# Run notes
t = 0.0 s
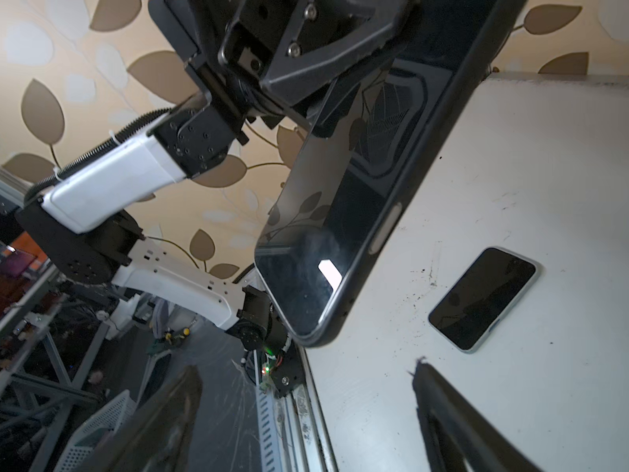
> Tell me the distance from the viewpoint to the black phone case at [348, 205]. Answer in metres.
0.103 m
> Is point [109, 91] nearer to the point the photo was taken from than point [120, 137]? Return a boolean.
False
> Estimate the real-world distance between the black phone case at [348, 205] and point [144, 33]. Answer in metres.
0.645 m
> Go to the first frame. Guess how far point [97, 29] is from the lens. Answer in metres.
0.480 m
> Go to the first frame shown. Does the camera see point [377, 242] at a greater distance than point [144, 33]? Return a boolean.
False
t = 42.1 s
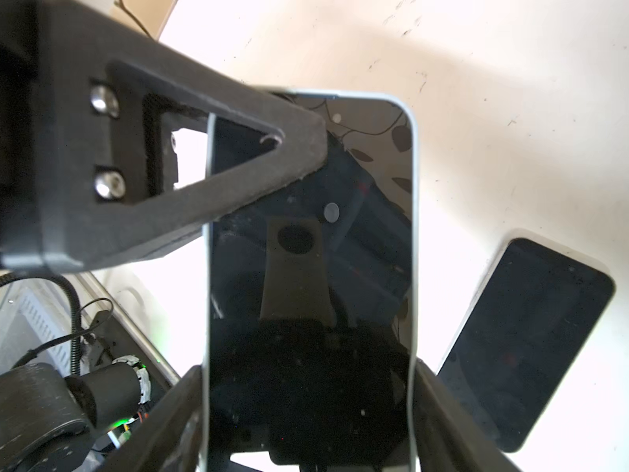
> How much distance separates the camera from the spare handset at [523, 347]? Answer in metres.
0.211 m
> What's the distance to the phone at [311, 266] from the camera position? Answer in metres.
0.088 m
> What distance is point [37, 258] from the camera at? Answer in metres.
0.062 m
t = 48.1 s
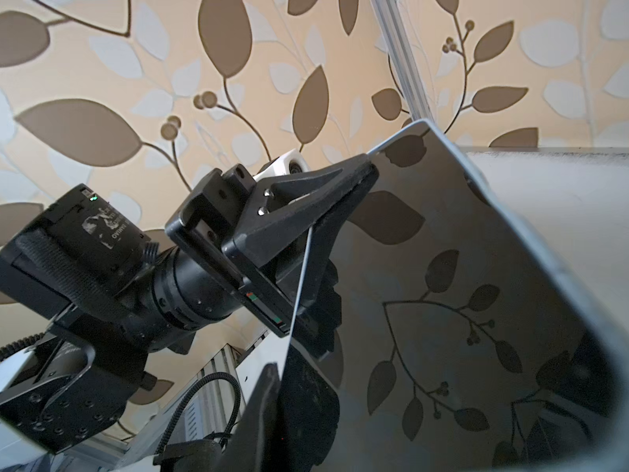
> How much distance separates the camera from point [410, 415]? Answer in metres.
0.072 m
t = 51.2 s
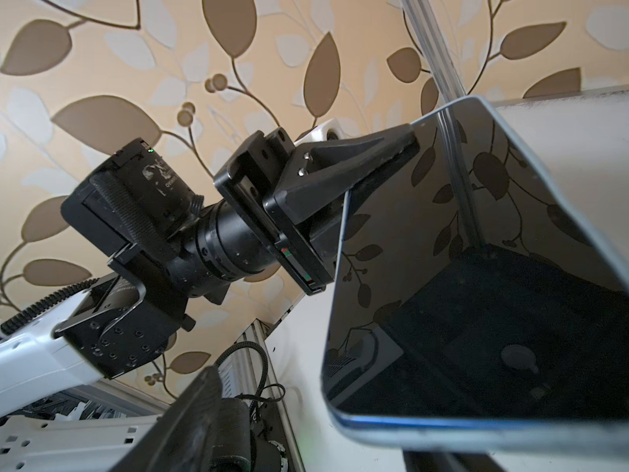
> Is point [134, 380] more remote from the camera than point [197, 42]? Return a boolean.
True
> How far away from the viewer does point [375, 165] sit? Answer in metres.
0.144 m
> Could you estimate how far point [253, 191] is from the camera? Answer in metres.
0.157 m
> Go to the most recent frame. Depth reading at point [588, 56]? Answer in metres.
0.447 m
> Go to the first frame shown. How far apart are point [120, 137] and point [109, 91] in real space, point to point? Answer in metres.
0.401 m
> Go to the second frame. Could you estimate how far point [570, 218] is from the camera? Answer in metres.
0.214 m
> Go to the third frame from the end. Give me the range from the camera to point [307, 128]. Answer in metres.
0.087 m
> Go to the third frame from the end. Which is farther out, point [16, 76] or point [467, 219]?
Point [467, 219]
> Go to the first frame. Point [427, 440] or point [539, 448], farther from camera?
Point [539, 448]
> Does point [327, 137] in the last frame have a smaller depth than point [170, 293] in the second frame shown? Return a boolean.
True
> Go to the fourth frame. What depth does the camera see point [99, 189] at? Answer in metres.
0.160 m
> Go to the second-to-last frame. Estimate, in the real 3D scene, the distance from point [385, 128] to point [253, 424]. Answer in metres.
0.717 m
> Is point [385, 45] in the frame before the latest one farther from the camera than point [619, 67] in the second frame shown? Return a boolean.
True
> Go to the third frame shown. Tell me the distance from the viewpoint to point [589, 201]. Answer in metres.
0.408 m
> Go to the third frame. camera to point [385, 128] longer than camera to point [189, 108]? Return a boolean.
True
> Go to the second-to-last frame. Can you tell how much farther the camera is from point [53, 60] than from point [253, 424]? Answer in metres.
0.305 m
